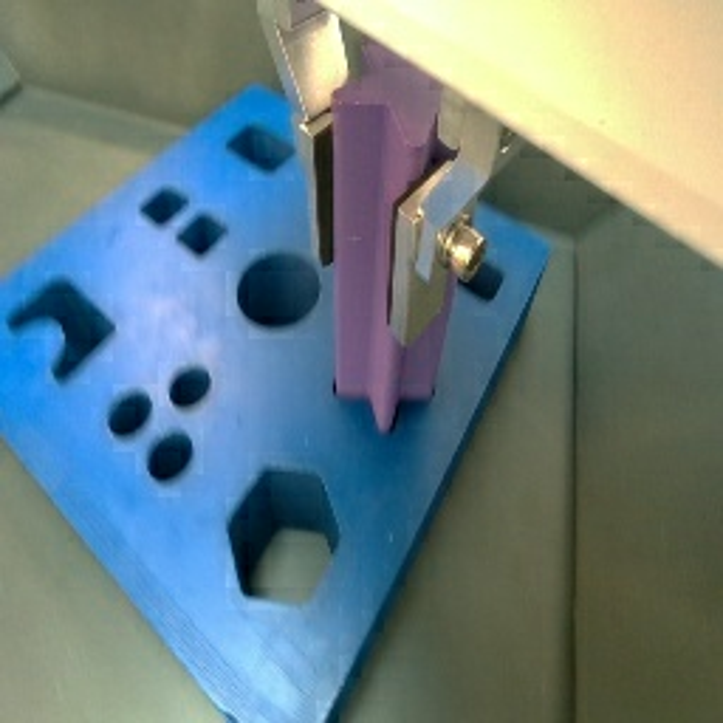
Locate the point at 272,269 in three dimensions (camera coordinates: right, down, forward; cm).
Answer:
(-4.5, -3.8, 24.5)

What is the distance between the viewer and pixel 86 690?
0.19 meters

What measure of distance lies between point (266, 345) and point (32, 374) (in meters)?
0.11

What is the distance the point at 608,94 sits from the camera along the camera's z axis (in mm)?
63

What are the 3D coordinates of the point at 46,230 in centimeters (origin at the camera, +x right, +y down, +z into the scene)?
(-22.7, -7.3, 32.2)

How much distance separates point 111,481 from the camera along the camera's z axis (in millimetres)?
178

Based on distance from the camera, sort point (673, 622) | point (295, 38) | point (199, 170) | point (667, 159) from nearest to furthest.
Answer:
point (667, 159) < point (295, 38) < point (673, 622) < point (199, 170)

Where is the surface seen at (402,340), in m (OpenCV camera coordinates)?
(0.015, -0.005, 0.138)

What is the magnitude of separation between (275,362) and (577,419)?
0.17m

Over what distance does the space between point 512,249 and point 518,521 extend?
0.363 feet

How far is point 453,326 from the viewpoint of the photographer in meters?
0.22

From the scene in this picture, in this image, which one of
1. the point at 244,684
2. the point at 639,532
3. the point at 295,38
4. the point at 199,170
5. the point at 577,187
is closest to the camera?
the point at 295,38

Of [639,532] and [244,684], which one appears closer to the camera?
[244,684]

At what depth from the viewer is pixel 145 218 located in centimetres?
25.0

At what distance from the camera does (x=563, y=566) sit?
21.4cm

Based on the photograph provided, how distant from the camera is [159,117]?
388 millimetres

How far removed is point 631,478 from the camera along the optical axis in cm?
20.5

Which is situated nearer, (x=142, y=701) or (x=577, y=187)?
(x=142, y=701)

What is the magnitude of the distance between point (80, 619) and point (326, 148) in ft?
0.63

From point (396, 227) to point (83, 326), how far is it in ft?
0.65

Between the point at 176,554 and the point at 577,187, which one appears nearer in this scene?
the point at 176,554

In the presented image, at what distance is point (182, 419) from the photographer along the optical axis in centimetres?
19.1

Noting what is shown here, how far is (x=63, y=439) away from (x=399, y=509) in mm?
143
